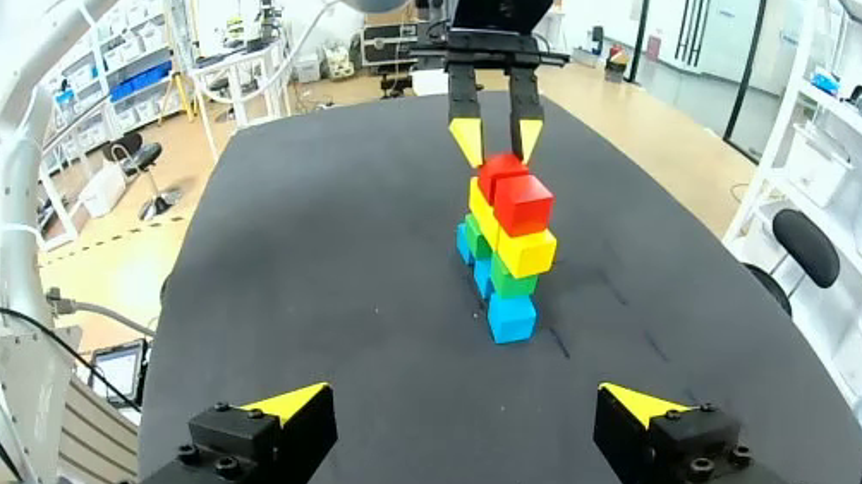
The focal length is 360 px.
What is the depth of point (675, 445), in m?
0.061
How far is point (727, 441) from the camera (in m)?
0.062
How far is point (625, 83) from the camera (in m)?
3.828
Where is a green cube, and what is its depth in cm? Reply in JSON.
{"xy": [510, 287], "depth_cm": 27.5}
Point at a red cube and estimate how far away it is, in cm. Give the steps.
Pixel: (522, 198)
Edges: (519, 177), (529, 233)
Apparent span = sqrt((529 - 519)^2 + (233 - 177)^2) = 57 px
Actual span: about 3.9 cm
Depth = focal length * actual span / apparent span = 360 * 3.9 / 57 = 24.6 cm
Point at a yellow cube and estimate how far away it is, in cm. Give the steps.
Pixel: (526, 256)
Edges: (495, 250), (553, 256)
Apparent span = sqrt((553 - 495)^2 + (256 - 250)^2) = 58 px
Actual span: about 4.3 cm
Depth = focal length * actual span / apparent span = 360 * 4.3 / 58 = 26.7 cm
